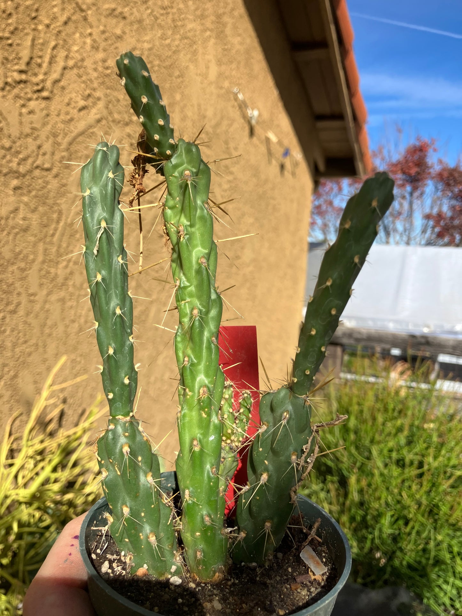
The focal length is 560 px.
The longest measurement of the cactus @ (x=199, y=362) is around 181 mm.
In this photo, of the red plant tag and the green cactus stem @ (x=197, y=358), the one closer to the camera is the green cactus stem.
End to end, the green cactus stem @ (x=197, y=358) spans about 152 mm.
